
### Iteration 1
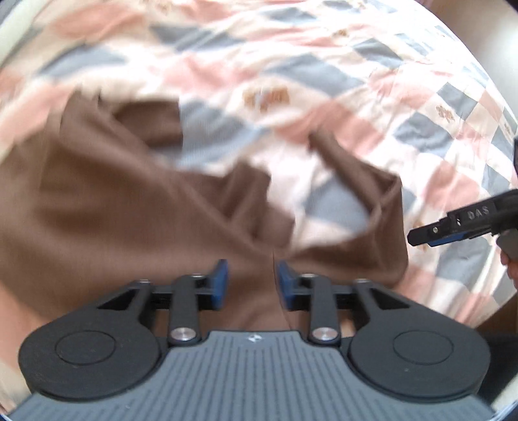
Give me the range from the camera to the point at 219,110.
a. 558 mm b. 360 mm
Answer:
b
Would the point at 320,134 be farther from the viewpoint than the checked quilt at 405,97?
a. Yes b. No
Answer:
b
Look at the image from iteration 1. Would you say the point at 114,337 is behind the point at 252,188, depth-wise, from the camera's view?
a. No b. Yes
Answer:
a
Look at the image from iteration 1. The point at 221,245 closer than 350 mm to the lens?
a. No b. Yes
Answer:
b

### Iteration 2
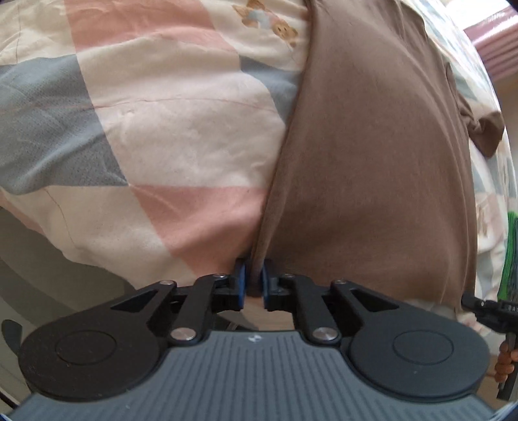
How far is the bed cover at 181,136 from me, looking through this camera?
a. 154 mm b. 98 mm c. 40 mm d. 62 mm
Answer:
a
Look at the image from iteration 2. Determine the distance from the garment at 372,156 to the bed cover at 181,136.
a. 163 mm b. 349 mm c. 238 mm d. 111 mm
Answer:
a
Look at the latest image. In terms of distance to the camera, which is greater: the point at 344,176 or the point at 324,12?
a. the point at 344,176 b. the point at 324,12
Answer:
b
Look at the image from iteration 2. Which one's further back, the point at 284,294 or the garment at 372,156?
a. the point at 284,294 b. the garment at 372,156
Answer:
b
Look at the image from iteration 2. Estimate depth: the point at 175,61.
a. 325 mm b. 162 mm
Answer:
b
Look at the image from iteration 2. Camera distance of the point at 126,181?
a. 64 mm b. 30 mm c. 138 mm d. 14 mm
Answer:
c
